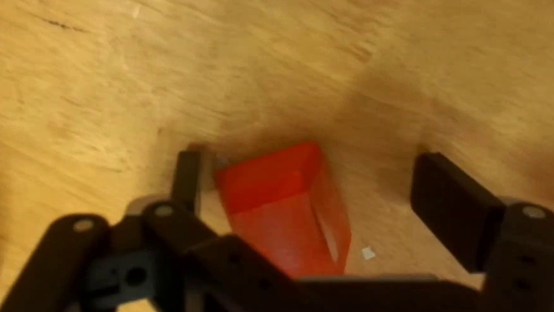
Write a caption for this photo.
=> A red block sits on a wooden surface between the fingers of a black gripper.
What depth does the camera see the red block at (291, 221) at?
=> 0.135 m.
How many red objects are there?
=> There is one red object.
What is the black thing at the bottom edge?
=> a robot gripper
